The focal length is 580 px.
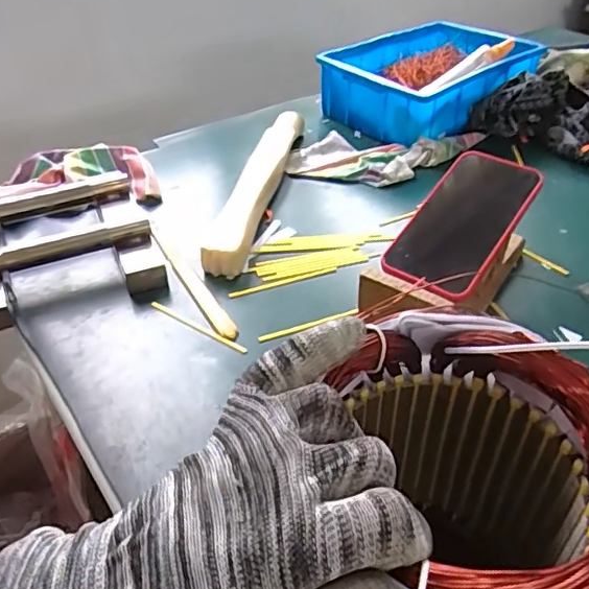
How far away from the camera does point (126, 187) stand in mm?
627

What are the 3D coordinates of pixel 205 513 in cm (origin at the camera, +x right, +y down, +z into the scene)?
(-2.7, 6.7, 17.9)

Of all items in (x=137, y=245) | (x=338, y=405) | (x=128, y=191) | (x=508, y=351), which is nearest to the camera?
(x=338, y=405)

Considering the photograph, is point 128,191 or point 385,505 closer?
point 385,505

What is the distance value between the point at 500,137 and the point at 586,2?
4.085ft

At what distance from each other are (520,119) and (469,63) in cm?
10.4

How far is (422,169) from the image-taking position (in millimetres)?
728

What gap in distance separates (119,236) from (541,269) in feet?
1.354

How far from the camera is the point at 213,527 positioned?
0.174 meters

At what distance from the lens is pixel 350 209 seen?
0.659m

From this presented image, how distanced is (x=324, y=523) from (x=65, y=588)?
3.40 inches

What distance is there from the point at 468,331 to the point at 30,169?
0.606 meters

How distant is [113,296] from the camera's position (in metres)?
0.563

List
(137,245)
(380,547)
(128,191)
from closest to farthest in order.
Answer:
(380,547), (137,245), (128,191)

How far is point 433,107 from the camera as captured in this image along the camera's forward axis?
72.4 centimetres

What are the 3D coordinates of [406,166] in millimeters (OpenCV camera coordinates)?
(139, -158, 719)

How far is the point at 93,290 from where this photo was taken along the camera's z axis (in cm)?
56.9

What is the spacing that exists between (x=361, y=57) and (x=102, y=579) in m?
0.816

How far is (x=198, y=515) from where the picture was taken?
7.06 inches

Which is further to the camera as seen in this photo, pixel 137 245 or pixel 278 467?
pixel 137 245

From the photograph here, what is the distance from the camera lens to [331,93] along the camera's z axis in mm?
822

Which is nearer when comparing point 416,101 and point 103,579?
point 103,579

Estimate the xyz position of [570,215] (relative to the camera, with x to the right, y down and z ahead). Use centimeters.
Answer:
(33.5, -9.6, 70.9)
